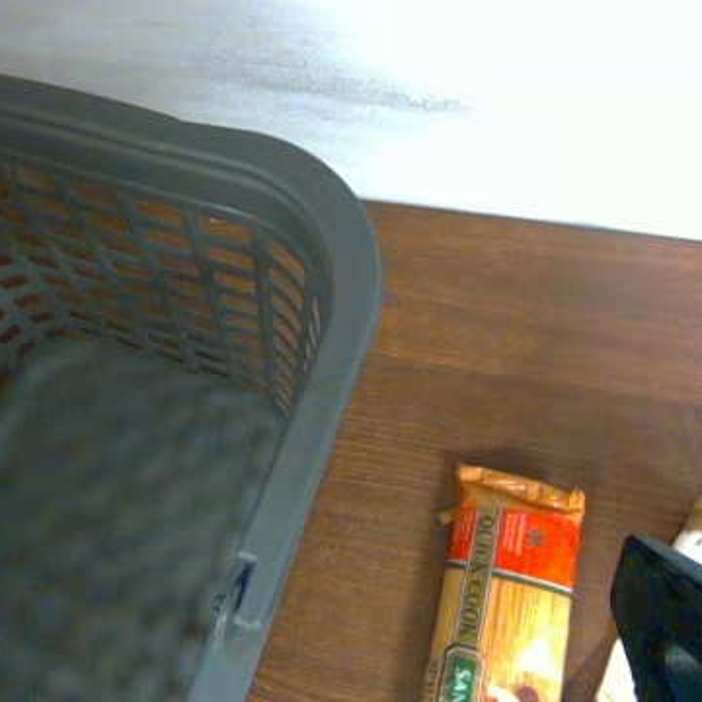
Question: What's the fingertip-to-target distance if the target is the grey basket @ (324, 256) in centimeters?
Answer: Looks like 16.1 centimetres.

